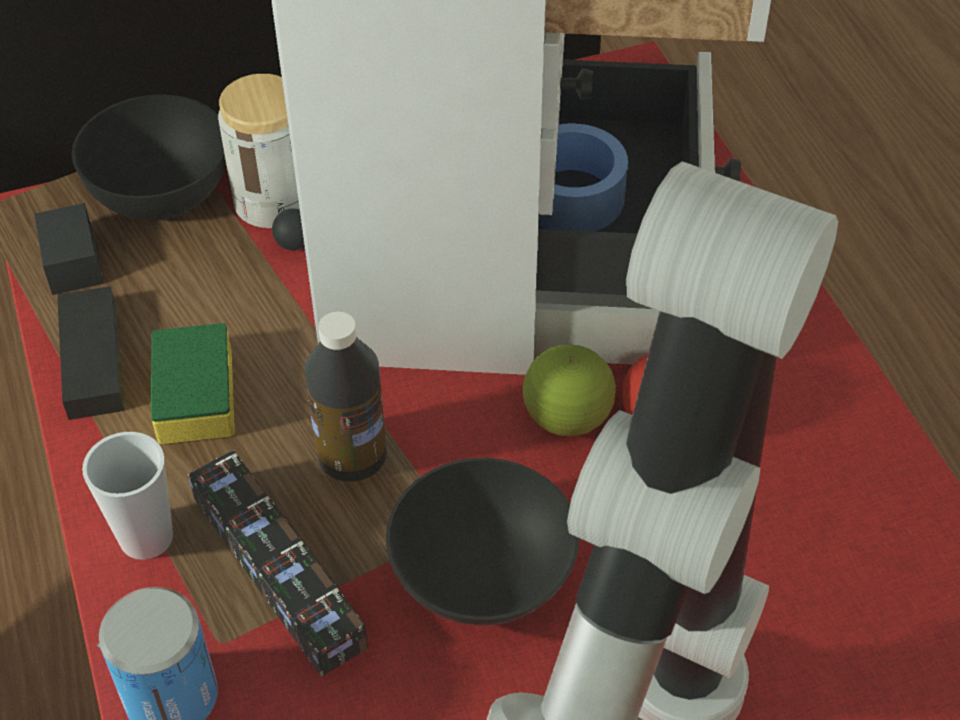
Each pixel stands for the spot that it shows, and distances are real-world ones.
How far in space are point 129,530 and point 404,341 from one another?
0.31 meters

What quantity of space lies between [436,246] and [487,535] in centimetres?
25.3

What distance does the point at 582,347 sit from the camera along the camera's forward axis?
1.35 meters

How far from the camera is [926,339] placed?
2.62m

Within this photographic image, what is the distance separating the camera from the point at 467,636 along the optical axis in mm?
1237

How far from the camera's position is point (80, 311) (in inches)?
56.58

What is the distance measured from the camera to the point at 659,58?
172.3cm

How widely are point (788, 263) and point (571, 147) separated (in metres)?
0.75

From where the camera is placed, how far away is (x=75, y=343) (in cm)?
141.1

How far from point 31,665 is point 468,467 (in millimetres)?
1192

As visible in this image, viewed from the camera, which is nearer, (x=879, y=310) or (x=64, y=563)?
(x=64, y=563)

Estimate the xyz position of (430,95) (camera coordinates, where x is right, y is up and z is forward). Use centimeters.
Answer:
(-3.9, 20.6, 116.9)

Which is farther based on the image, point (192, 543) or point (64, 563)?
point (64, 563)

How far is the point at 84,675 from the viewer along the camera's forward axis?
86.93 inches

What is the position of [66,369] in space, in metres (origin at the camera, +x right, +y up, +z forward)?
(-0.383, -0.009, 1.390)

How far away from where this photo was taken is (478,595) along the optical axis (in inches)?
49.50
